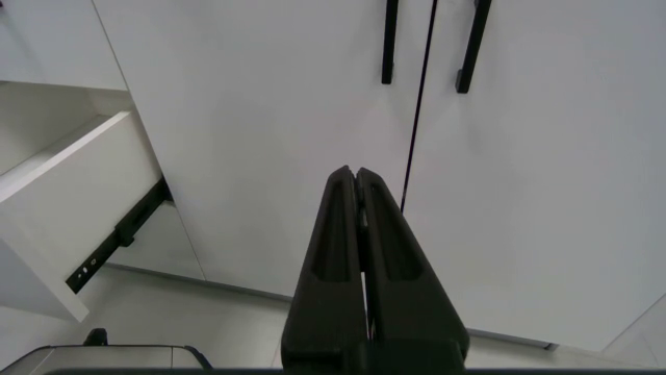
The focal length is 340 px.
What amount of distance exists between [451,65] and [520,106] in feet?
0.32

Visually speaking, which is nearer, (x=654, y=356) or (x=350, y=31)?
(x=350, y=31)

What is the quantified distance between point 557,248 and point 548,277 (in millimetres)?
70

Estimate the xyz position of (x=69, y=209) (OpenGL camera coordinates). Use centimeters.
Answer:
(-33.4, -2.7, -43.5)

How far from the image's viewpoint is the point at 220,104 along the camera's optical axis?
1.505 feet

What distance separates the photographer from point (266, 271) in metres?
0.68

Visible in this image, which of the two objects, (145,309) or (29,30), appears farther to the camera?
(145,309)

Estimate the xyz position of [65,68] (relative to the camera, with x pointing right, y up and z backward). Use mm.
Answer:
(-370, 169, -473)

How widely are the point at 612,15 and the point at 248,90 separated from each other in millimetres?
393

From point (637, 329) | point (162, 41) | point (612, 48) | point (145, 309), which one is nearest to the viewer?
point (612, 48)

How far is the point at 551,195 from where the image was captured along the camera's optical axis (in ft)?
1.50

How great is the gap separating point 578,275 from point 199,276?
2.353 feet

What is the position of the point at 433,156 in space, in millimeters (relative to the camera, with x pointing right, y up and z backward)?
(138, 42, -452)

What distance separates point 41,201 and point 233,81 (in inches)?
10.48

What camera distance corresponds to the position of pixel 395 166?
470 mm

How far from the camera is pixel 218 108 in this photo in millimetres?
463

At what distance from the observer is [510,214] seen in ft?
1.60

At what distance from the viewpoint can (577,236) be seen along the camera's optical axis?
0.49 m

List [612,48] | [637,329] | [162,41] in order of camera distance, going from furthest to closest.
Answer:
[637,329] → [162,41] → [612,48]

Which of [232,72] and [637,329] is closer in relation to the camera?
[232,72]

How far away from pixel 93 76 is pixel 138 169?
14.6 cm

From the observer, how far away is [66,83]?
488mm

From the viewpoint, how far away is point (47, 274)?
16.44 inches
